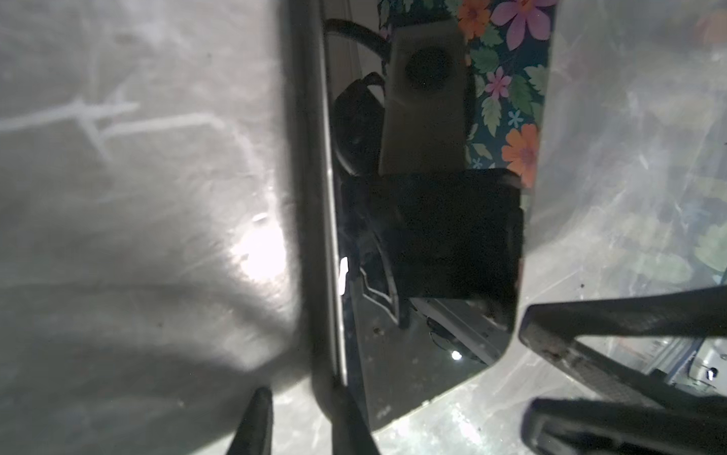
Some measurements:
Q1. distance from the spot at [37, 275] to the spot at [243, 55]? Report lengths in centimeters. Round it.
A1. About 5 cm.

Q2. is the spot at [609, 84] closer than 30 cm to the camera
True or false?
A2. True.

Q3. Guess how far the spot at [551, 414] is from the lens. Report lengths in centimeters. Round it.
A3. About 10 cm.

